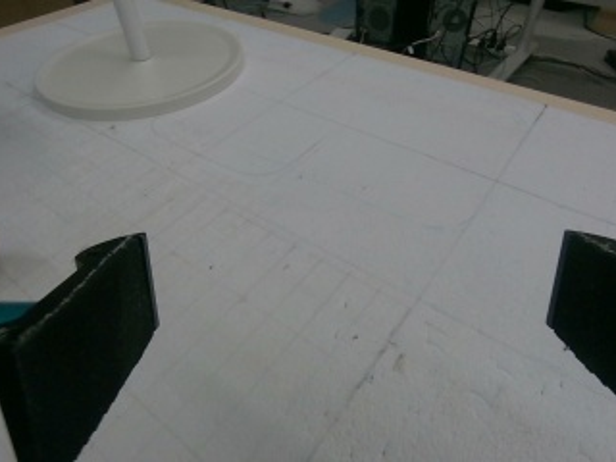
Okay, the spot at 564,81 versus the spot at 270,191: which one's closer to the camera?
the spot at 270,191

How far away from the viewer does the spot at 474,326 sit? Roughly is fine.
22 cm

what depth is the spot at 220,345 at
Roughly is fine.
21 cm

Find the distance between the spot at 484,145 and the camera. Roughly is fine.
33 cm

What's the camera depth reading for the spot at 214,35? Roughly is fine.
47 cm

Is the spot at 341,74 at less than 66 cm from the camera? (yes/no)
yes

